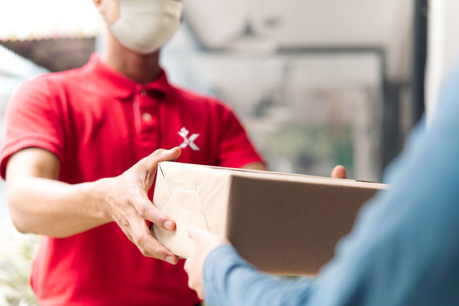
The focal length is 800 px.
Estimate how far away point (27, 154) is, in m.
1.46
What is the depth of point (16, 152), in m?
1.48
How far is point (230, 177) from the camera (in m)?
1.08
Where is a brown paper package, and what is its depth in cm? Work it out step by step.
Position in the image: (260, 213)
Endpoints: (153, 202), (351, 222)
Size in the image = sqrt((351 - 153)**2 + (222 - 202)**2) = 199 px
Actual size ~ 28.0 cm
Depth = focal length * actual size / size in the image = 800 * 28.0 / 199 = 112.6 cm
